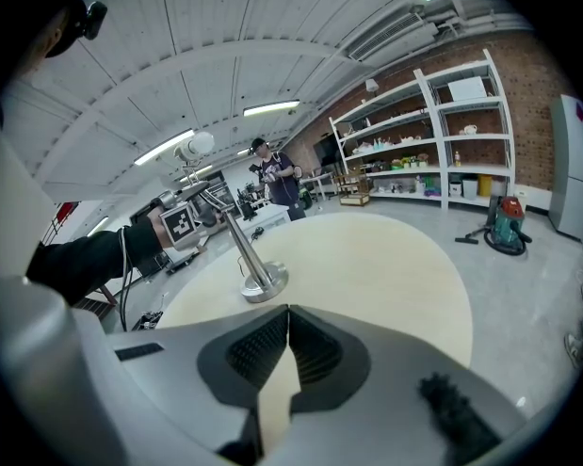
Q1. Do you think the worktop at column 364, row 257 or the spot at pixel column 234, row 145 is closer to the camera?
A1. the worktop at column 364, row 257

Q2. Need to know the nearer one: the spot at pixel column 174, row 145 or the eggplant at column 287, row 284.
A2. I can't find the eggplant in this picture.

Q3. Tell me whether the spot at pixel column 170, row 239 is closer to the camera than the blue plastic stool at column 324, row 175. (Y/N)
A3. I don't see a blue plastic stool.

